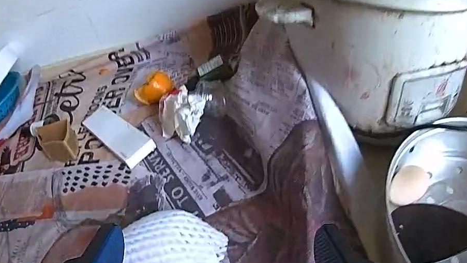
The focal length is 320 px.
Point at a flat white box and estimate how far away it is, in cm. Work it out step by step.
Pixel: (120, 138)
Edge pixels: (107, 149), (129, 122)
Span in pixels = sqrt((129 - 107)**2 + (149 - 122)**2) = 35 px
Actual span ~ 5.2 cm
Depth = focal length * actual span / span in pixels = 320 * 5.2 / 35 = 47.5 cm
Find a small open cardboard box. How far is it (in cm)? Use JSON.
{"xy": [55, 138], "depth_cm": 48.6}
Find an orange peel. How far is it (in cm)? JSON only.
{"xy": [153, 86], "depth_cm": 48.3}
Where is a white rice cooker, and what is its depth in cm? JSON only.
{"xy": [376, 29], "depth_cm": 23.8}
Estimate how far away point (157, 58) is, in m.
0.61
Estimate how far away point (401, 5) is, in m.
0.21
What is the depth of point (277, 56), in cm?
36.9
